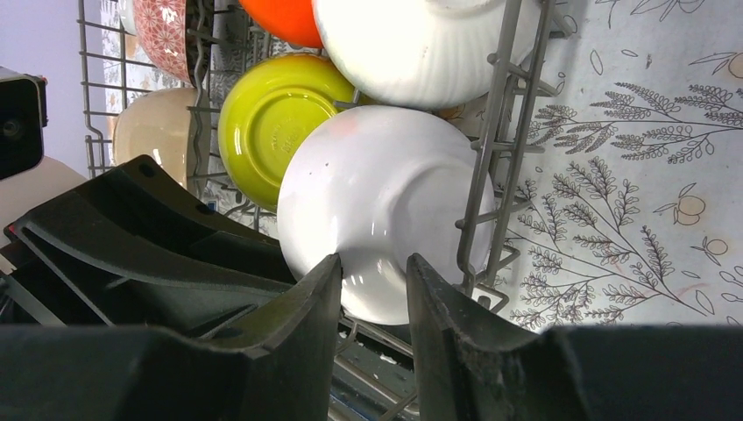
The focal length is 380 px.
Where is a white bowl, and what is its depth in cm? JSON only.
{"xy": [375, 184], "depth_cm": 15.3}
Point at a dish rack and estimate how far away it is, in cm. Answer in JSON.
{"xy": [533, 89], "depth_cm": 18.1}
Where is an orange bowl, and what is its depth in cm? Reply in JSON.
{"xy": [285, 17], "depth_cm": 21.3}
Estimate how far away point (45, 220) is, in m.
0.14
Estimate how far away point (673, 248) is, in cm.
17.5
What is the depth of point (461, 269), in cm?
16.2
